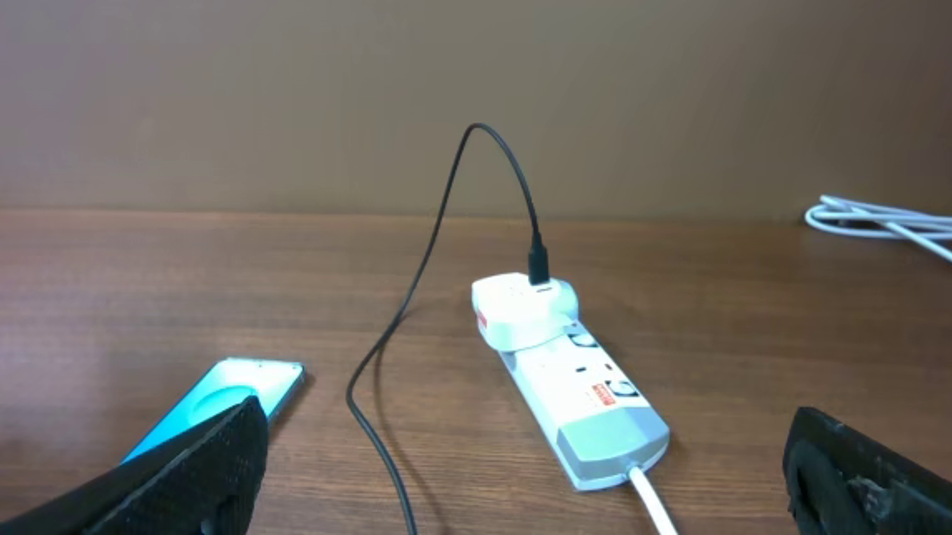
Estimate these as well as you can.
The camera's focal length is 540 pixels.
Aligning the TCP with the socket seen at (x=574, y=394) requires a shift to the right.
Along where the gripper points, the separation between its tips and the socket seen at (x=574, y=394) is 19 centimeters.
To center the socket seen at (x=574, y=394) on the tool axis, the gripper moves 3 centimeters right and 16 centimeters down.
